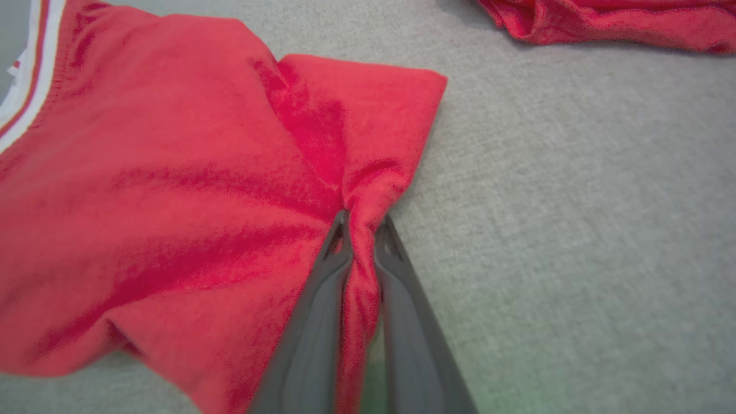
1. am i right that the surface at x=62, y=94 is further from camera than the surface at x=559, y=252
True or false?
true
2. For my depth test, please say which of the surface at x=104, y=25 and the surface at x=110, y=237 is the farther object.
the surface at x=104, y=25
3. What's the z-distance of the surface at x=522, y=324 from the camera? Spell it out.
three inches
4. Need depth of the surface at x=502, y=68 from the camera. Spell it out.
five inches
